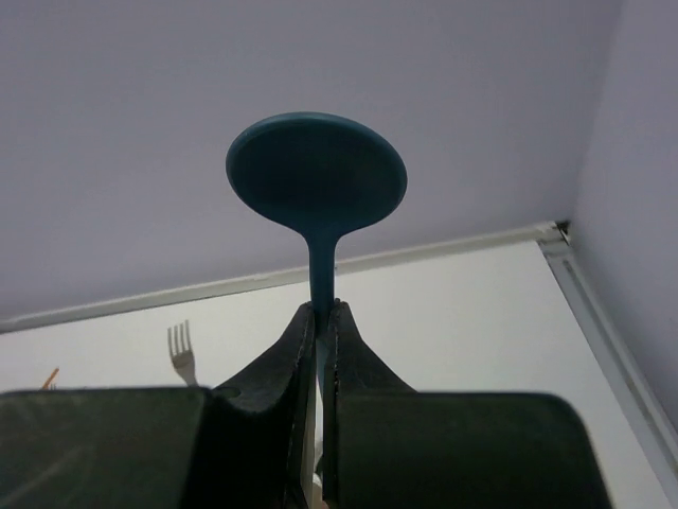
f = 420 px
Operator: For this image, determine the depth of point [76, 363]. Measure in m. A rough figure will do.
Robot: From the viewpoint of this photo, point [76, 363] is 0.74 m away.
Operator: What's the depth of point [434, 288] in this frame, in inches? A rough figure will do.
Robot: The distance between the lens and point [434, 288] is 26 in.
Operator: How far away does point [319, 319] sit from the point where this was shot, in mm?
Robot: The z-distance from the camera to point [319, 319] is 128 mm.
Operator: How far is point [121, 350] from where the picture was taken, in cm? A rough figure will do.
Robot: The range from the camera to point [121, 350] is 73 cm.
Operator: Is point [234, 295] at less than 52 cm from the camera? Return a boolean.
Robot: False
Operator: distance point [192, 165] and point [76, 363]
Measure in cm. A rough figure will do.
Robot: The 3D distance between point [192, 165] and point [76, 363] comes to 43 cm.
